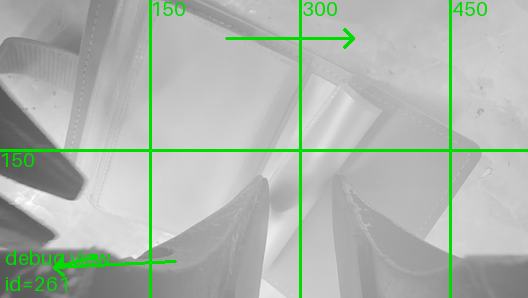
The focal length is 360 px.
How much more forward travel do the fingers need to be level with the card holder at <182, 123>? 0.6 inches
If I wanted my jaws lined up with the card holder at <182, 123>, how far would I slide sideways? 1.9 inches left
